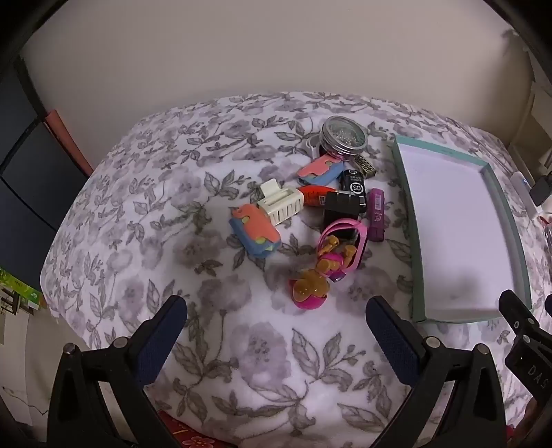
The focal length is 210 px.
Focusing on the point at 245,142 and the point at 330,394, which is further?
the point at 245,142

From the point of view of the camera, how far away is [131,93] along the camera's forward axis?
1.758ft

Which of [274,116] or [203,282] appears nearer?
[203,282]

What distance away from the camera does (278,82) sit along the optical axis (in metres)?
0.464

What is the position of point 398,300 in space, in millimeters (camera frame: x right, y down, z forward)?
(137, 70, 199)

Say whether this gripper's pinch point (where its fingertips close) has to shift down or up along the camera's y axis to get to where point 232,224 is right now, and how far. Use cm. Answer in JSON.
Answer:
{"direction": "up", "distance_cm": 5.1}

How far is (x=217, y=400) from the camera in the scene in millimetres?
171

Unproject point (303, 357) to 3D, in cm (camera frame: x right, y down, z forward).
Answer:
(2.9, 12.2, 18.8)

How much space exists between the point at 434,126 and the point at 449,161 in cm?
14.3

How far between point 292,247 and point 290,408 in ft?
0.602

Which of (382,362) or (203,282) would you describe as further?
(203,282)

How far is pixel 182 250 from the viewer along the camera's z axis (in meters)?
0.273

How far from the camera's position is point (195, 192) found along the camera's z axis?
12.79 inches

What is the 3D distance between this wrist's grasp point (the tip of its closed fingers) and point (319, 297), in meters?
0.077

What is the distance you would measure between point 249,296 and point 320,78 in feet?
1.747

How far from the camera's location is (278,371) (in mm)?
183

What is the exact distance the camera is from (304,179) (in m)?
0.279

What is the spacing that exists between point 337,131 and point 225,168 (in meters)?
0.188

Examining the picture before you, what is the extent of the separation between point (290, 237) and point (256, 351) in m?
0.139

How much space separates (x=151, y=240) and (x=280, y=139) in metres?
0.282

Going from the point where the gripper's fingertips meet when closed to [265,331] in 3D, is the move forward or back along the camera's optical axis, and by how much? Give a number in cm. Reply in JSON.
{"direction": "forward", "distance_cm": 7.7}

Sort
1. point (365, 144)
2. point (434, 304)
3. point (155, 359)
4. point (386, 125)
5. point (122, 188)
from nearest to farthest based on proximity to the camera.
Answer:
point (155, 359), point (434, 304), point (365, 144), point (386, 125), point (122, 188)

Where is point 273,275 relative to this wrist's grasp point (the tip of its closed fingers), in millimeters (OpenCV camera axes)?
(-2, 9, 108)

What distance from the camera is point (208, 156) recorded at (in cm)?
37.2

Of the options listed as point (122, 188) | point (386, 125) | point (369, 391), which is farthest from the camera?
point (122, 188)

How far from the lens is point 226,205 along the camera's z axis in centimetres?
30.0

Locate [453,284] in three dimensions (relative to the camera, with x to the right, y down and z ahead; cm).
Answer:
(22.1, 5.9, 18.8)
